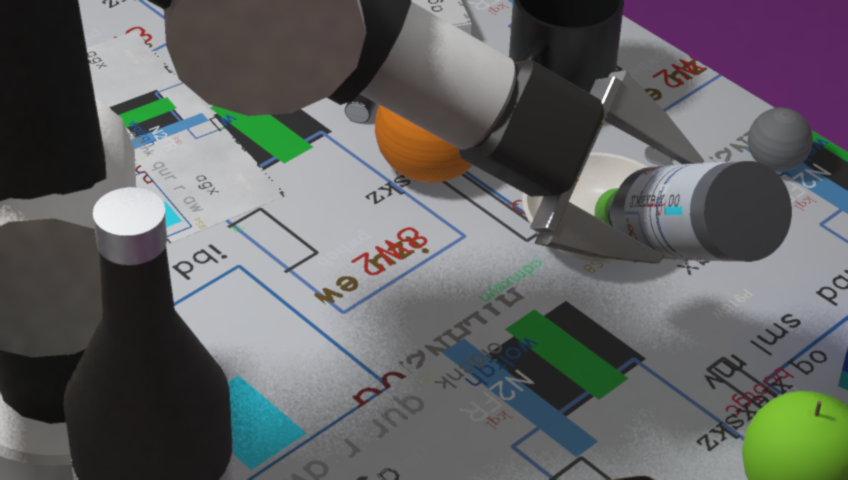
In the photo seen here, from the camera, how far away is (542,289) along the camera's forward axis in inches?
48.75

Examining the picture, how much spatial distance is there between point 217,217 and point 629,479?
333 mm

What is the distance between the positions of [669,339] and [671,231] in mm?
163

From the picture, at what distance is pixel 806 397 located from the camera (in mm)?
1090

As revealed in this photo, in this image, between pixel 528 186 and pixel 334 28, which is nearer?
pixel 334 28

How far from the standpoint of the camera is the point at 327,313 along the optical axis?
1.217 m

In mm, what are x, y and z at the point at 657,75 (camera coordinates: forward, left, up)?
(1401, -165, 116)

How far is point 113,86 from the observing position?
1.374 metres

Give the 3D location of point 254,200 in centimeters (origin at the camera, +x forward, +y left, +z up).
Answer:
(129.1, 11.1, 2.6)

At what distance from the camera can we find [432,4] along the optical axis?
55.84 inches

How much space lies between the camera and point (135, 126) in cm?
134.3

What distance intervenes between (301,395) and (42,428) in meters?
0.157

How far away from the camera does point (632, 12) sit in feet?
9.337

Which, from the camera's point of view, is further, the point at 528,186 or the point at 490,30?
the point at 490,30

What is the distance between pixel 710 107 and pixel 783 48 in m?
1.461

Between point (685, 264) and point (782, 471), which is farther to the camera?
point (685, 264)

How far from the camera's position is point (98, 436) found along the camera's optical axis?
2.902 ft

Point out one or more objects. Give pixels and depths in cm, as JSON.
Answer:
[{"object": "bottle", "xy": [702, 210], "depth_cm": 102.6}]
